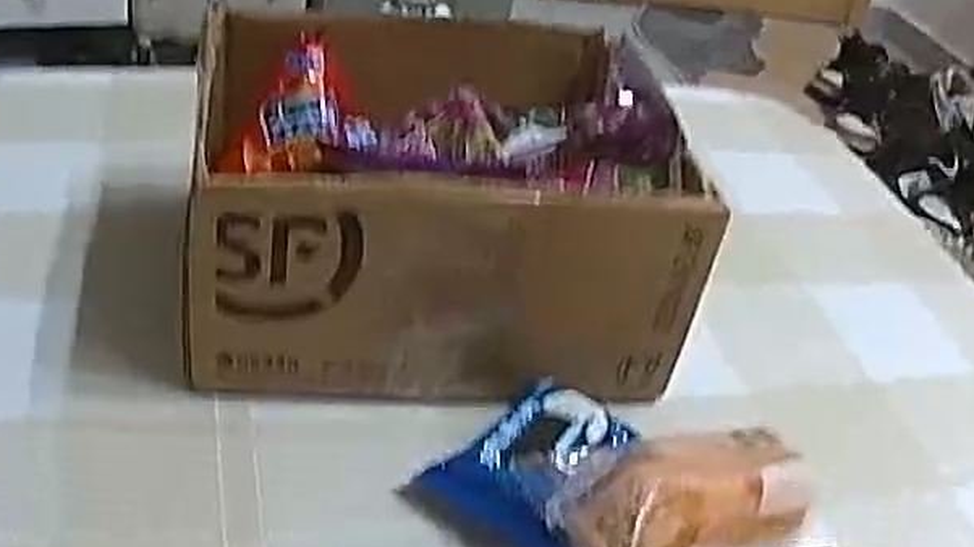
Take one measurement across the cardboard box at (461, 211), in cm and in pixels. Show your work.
True size ≈ 23.8 cm
Opposite edges: (191, 200), (726, 222)
Size in pixels = √((726 - 191)² + (222 - 200)²) = 535 px
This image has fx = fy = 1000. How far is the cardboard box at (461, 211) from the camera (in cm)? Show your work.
Depth = focal length · true size / size in pixels = 1000 · 23.8 / 535 = 44.5 cm
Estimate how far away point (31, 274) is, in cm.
54.9
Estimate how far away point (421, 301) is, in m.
0.451
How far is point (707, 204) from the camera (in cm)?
43.1
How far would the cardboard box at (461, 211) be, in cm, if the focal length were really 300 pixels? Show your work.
Depth = focal length · true size / size in pixels = 300 · 23.8 / 535 = 13.3 cm
